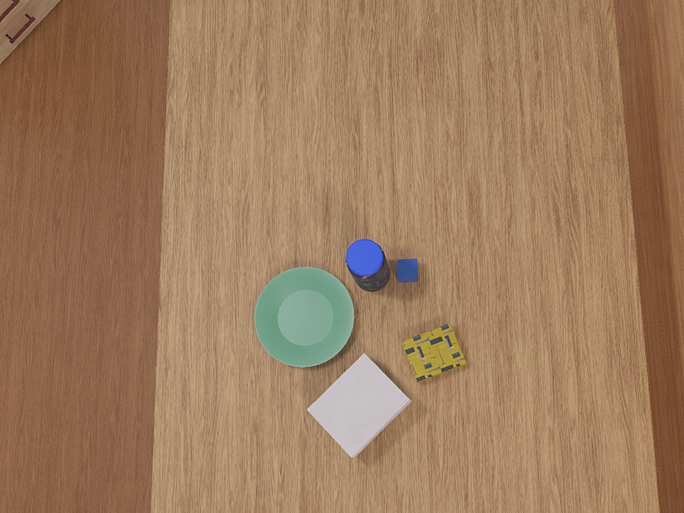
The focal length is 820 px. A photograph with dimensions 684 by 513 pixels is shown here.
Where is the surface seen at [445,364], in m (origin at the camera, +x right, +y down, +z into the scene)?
(0.171, 0.180, 1.371)

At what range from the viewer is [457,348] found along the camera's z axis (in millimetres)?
1374

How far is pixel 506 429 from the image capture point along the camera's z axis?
4.462ft

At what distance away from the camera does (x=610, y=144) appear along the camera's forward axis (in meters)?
1.44

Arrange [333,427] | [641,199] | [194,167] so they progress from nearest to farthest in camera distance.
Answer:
[333,427]
[194,167]
[641,199]

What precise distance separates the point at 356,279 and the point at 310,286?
13.2cm

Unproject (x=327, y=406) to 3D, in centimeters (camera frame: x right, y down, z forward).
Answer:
(-2.4, 24.5, 134.4)

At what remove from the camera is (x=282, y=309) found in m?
1.45

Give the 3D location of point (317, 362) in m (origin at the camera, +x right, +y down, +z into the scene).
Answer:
(-0.041, 0.181, 1.403)

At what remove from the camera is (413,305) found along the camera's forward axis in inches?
56.03

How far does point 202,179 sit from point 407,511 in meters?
0.69

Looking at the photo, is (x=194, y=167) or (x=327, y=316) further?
(x=194, y=167)

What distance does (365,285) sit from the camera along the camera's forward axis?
4.498 feet

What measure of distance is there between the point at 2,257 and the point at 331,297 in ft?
4.93

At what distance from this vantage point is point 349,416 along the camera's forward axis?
1336 millimetres

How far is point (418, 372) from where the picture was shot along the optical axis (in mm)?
1373

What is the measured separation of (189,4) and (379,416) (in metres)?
0.87

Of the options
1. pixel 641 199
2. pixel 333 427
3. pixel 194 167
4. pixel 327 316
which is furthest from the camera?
pixel 641 199

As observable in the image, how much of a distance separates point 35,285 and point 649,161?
70.30 inches

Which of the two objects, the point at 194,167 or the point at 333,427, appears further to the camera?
the point at 194,167

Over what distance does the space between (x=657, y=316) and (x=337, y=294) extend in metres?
0.66

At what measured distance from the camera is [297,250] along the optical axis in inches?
57.88

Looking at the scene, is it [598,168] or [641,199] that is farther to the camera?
[641,199]
